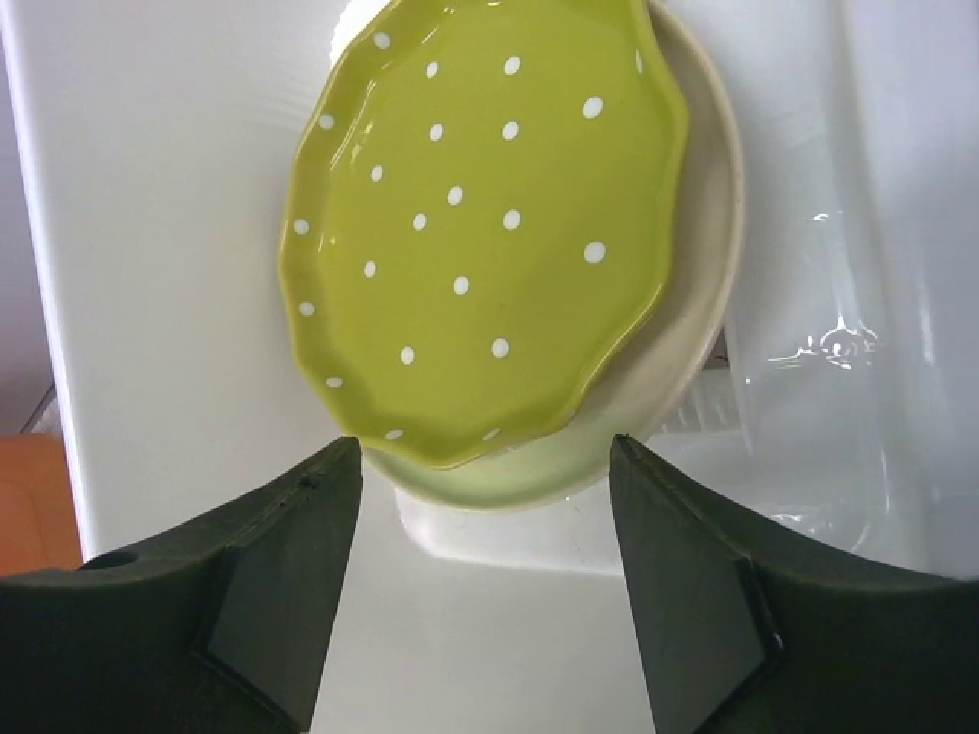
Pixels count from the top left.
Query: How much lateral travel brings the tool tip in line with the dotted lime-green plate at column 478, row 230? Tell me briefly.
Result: 0.4 cm to the left, approximately.
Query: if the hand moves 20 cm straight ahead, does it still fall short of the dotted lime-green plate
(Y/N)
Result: N
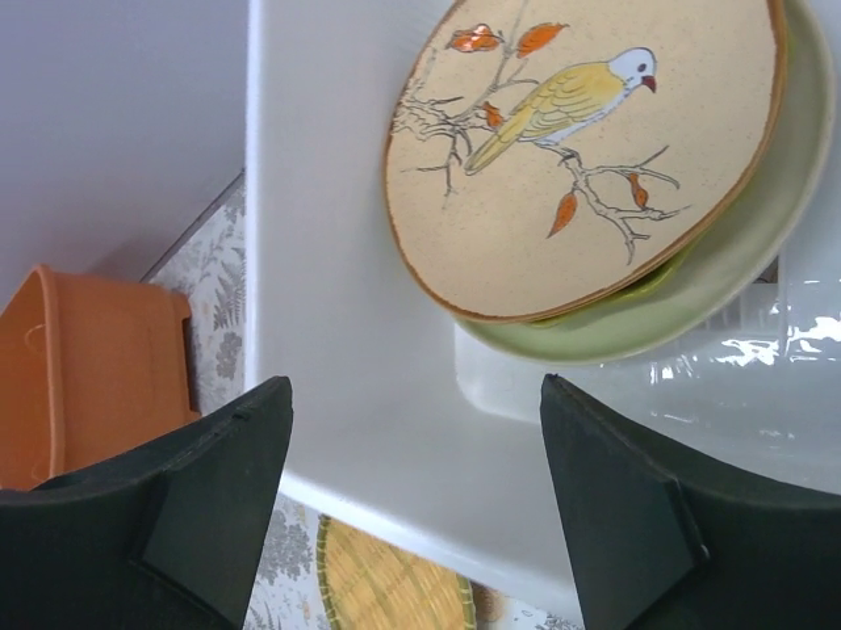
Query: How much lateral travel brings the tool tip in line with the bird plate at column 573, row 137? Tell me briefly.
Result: 7.2 cm to the right, approximately.
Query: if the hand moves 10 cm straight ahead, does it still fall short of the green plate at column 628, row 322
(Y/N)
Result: N
